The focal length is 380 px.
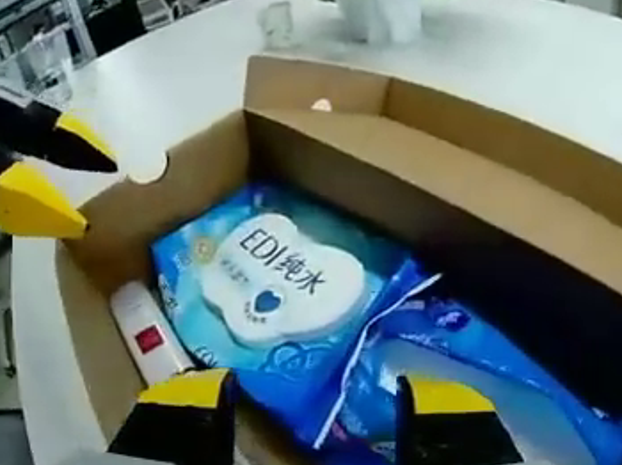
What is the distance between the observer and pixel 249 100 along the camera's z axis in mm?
246

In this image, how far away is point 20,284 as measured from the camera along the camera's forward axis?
0.30 m

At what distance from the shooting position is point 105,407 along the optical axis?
0.12 metres

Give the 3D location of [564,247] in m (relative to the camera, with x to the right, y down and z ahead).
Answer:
(0.099, 0.008, 0.124)

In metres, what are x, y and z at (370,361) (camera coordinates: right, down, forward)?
(0.023, 0.050, 0.137)

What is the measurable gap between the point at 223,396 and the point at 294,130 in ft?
0.51

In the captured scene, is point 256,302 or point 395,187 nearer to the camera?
point 395,187

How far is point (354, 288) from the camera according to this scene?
0.18 m

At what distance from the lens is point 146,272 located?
24.4 cm

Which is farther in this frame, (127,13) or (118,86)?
(127,13)

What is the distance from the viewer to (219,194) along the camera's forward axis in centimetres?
25.9

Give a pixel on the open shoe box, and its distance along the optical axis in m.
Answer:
(510, 187), 0.212 m

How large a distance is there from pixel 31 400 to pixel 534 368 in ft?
1.03

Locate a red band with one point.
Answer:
(146,336)

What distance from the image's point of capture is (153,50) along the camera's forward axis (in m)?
0.93

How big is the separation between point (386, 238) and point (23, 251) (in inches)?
15.73

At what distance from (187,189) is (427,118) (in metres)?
0.20

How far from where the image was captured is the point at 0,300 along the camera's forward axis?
1293 millimetres

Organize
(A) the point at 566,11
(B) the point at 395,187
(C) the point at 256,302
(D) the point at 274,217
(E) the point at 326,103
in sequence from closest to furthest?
(B) the point at 395,187 → (C) the point at 256,302 → (D) the point at 274,217 → (E) the point at 326,103 → (A) the point at 566,11
